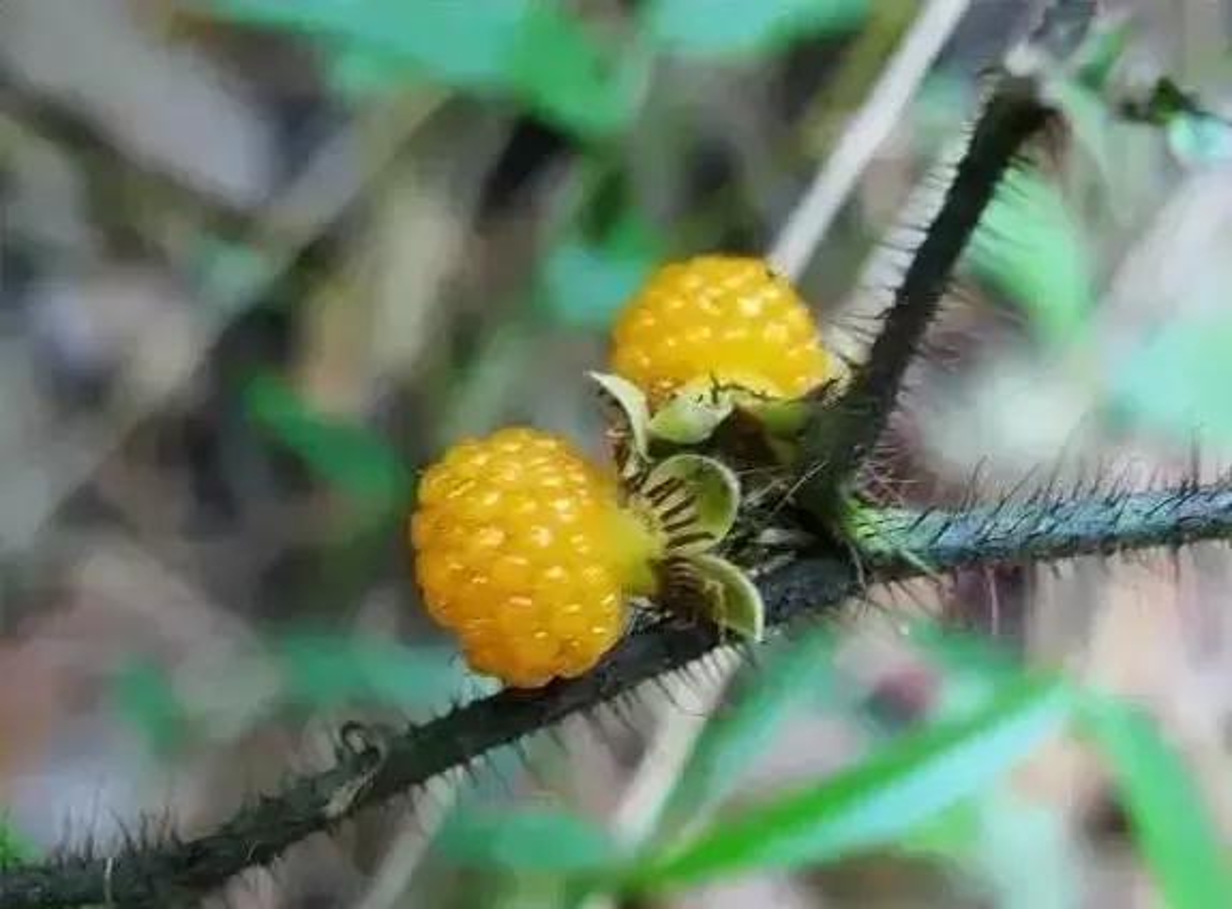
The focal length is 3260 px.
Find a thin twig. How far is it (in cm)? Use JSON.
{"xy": [920, 292], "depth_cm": 15.1}
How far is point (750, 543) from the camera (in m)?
0.17
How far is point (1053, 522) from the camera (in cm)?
16.9
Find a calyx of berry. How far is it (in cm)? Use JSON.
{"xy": [697, 412], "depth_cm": 16.3}
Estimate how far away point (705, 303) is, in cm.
16.8
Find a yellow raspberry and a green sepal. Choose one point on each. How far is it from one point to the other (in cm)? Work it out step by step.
Yellow raspberry: pixel (528, 556), depth: about 16.2 cm
Green sepal: pixel (699, 498), depth: about 16.4 cm
Offset across the image: about 0.9 cm
Depth offset = 16.4 - 16.2 = 0.2 cm
Straight-line distance = sqrt(offset across the image^2 + depth offset^2) = sqrt(0.9^2 + 0.2^2) = 0.9 cm
